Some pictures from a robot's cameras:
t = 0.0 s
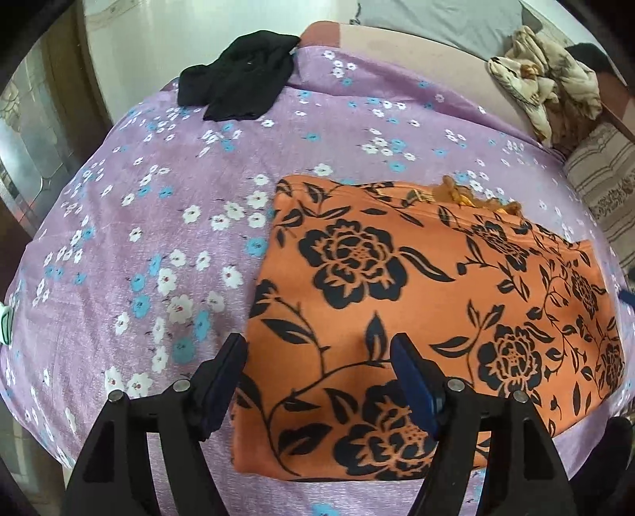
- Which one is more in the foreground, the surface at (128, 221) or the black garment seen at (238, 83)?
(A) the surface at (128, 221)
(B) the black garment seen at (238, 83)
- (A) the surface at (128, 221)
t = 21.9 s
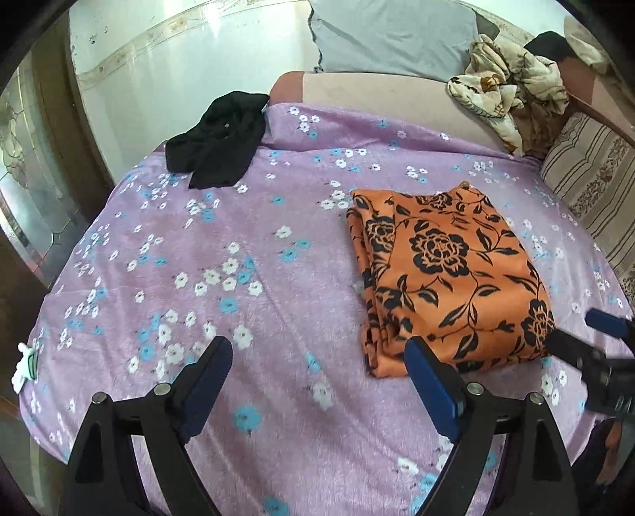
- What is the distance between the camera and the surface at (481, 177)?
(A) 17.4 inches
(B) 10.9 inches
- (A) 17.4 inches
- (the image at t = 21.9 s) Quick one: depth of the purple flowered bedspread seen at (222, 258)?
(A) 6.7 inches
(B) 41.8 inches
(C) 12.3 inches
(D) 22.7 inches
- (C) 12.3 inches
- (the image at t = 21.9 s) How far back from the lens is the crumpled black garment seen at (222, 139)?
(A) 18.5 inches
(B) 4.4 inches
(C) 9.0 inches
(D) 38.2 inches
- (A) 18.5 inches
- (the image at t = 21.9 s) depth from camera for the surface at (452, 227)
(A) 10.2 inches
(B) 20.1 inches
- (A) 10.2 inches
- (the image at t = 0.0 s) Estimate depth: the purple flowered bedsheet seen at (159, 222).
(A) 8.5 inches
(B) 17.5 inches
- (A) 8.5 inches
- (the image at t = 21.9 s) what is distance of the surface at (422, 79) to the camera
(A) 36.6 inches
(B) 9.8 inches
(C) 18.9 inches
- (C) 18.9 inches
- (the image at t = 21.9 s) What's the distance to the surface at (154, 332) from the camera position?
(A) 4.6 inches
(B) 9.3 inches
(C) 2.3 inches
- (B) 9.3 inches
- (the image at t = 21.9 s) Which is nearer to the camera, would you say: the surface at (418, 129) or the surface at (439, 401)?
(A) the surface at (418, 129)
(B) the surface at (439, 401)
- (B) the surface at (439, 401)
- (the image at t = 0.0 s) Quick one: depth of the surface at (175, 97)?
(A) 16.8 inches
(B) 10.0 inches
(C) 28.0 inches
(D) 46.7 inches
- (A) 16.8 inches
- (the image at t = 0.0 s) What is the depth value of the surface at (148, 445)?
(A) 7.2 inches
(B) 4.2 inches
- (B) 4.2 inches
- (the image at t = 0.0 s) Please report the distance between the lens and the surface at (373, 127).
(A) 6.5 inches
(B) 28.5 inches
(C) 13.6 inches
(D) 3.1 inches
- (C) 13.6 inches
